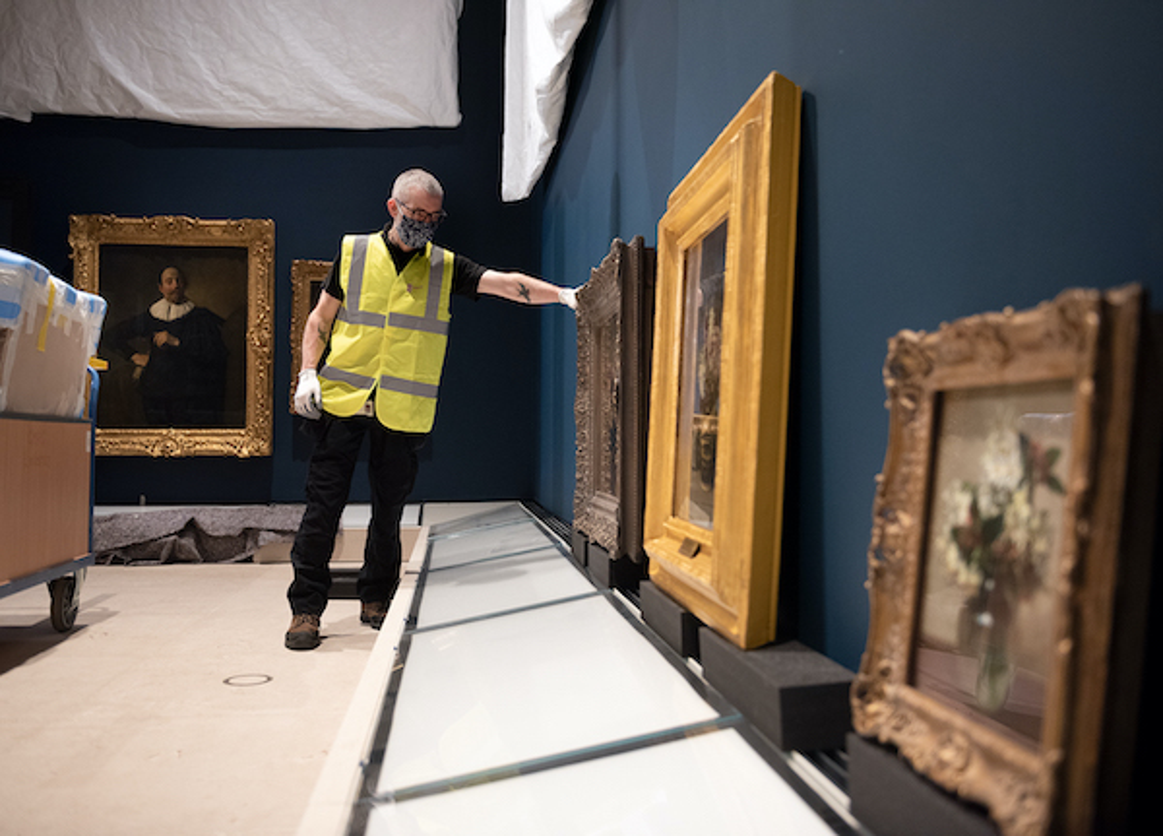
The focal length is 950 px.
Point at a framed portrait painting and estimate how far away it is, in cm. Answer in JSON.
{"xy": [725, 373], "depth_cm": 179.3}
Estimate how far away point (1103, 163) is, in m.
1.190
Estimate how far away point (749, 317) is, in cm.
174.7
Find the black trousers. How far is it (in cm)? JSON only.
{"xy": [334, 501], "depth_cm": 329.9}
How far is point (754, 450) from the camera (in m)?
1.702
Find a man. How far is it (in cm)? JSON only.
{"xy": [378, 386], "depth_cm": 333.1}
